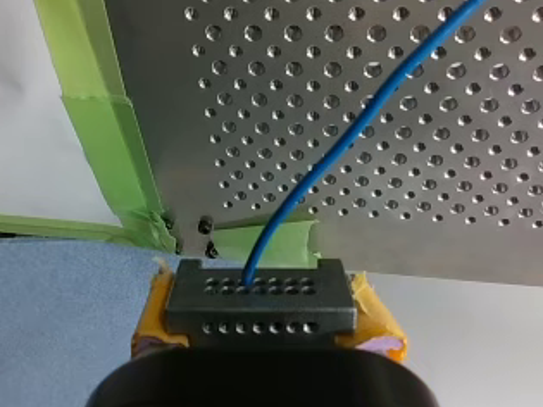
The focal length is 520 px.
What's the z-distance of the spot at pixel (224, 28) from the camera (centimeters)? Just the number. 27.3
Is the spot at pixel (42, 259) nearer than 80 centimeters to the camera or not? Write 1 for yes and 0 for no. 1
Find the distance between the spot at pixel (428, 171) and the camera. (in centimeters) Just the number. 32.8
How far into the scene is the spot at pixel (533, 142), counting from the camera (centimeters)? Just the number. 29.9
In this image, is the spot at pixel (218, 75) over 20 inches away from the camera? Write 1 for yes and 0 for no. 0
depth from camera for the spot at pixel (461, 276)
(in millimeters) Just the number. 403
